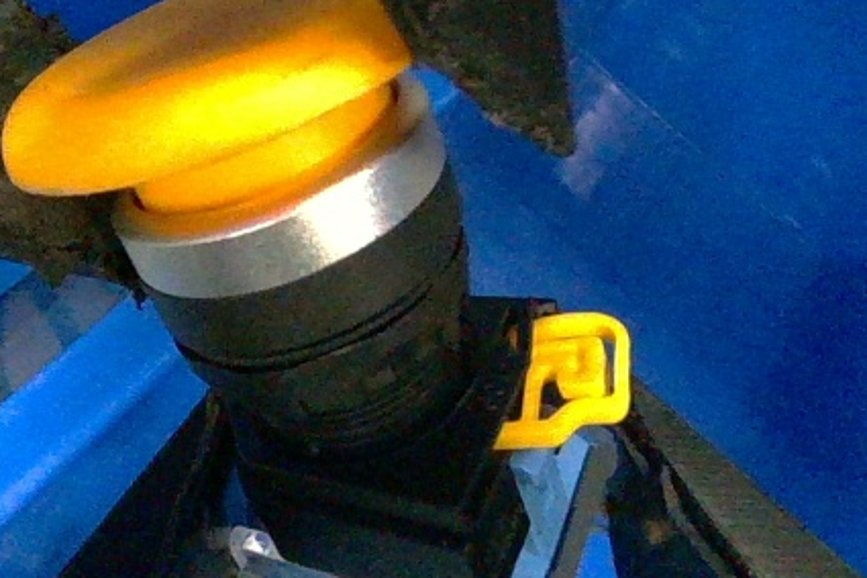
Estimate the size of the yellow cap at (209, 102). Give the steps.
Physical span ≈ 3.2 cm
Endpoints: (14, 181), (395, 29)
Apparent span = √((395 − 14)² + (181 − 29)²) = 410 px
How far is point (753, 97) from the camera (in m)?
0.454
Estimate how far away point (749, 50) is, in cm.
43.8
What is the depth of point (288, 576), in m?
0.086
